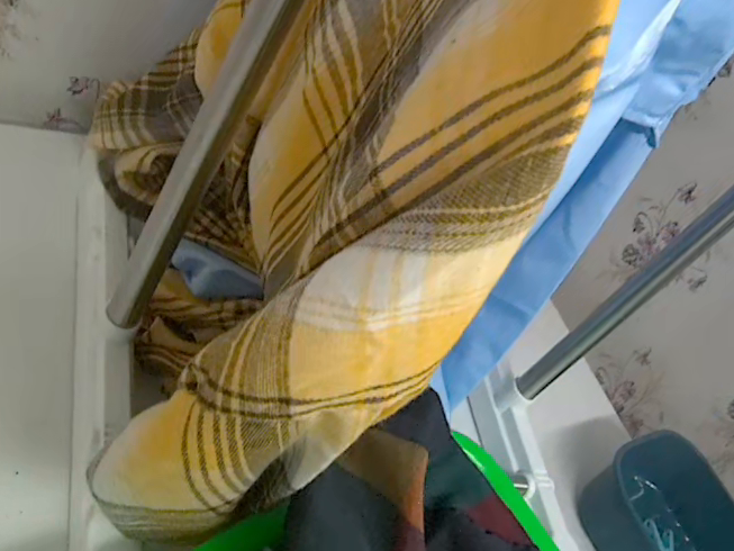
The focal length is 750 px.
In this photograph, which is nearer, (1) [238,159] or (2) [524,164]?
(2) [524,164]

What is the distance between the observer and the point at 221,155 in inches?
16.09

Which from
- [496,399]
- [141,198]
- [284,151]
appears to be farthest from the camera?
[496,399]

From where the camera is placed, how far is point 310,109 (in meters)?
0.41

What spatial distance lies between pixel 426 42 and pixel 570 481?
0.55 meters

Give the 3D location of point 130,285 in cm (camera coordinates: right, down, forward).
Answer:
(-14.6, 0.6, 46.9)

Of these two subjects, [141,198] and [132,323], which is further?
[141,198]

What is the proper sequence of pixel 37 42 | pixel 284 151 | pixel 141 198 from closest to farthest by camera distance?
pixel 284 151
pixel 141 198
pixel 37 42

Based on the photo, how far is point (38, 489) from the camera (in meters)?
0.46

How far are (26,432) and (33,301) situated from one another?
0.325 ft

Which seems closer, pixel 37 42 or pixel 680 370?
pixel 37 42

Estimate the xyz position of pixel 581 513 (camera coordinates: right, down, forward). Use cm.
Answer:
(20.4, 21.2, 70.6)

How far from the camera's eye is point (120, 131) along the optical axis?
555 millimetres

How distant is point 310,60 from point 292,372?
20.5cm

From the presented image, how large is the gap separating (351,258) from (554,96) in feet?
0.26

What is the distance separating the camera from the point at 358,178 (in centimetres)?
27.6

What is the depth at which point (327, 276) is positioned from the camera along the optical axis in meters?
0.25

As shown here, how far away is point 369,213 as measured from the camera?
0.27 meters

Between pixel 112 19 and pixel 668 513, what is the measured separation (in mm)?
690

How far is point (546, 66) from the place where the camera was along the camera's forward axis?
21.7 cm

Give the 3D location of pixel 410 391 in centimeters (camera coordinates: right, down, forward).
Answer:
(1.6, 4.0, 27.3)

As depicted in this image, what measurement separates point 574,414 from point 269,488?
0.53 metres

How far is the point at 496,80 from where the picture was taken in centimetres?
23.1
